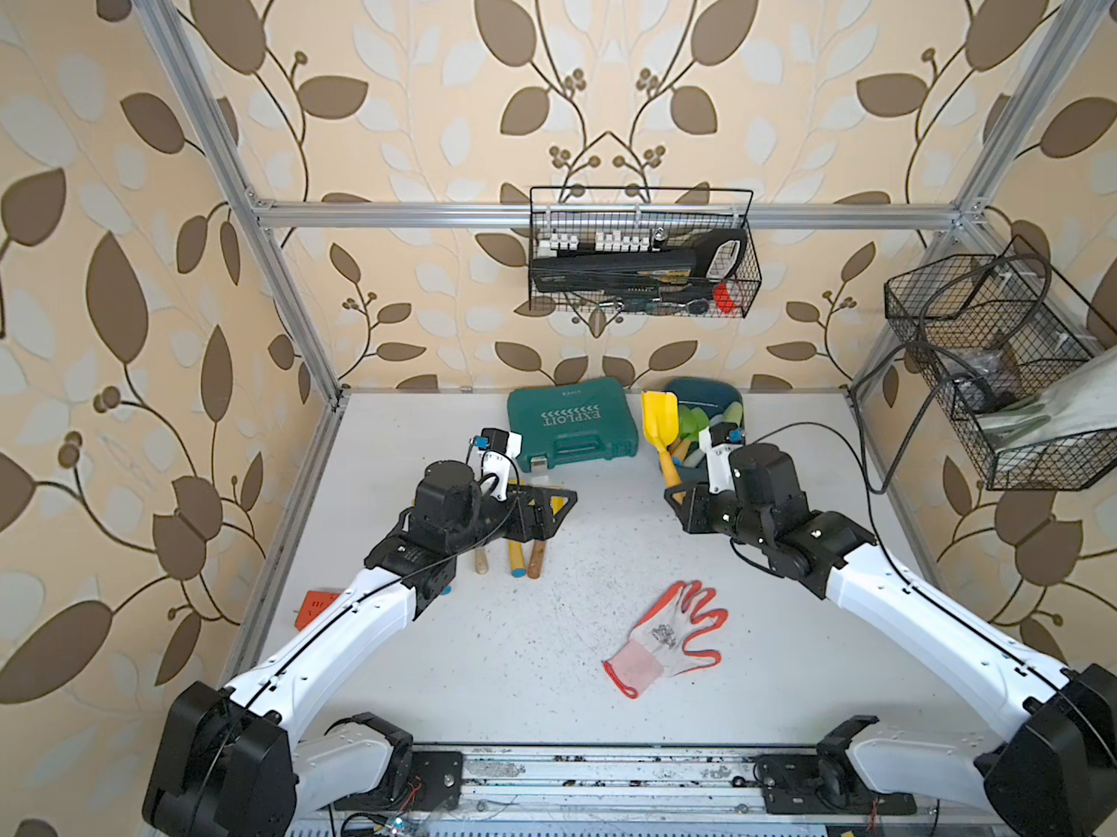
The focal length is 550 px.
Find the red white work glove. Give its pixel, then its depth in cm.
(654, 650), 86.1 cm
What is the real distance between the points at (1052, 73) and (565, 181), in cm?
68.6
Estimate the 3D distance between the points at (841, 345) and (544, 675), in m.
0.894
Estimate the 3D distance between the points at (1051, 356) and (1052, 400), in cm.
11.8
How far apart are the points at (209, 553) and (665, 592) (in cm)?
73.0
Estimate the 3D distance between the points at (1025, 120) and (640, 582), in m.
0.899
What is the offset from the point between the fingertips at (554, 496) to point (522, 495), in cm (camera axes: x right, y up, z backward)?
-3.9, 1.0, 9.9
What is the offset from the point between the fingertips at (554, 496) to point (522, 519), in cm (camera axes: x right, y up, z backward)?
-3.9, -2.0, 10.1
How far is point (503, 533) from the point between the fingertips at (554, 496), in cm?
11.5
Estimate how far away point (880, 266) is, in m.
1.012
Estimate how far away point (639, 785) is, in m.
0.763
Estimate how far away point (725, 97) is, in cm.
80.7
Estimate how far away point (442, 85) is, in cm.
80.2
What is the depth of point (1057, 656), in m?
0.777
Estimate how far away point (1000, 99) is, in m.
0.812
